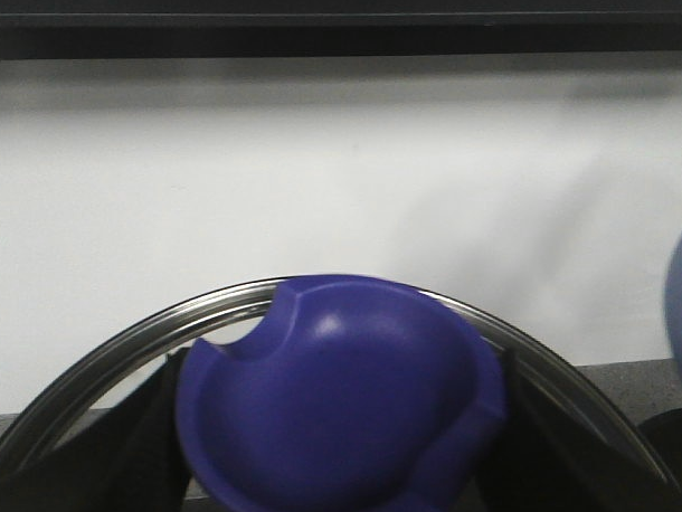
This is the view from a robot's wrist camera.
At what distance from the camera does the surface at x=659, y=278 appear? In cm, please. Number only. 49.4
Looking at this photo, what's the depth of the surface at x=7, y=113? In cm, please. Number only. 35.4
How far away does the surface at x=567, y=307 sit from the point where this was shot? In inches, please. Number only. 19.6
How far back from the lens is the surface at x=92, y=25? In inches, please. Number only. 10.8
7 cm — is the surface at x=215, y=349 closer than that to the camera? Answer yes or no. No
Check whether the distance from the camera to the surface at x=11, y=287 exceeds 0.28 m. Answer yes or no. Yes
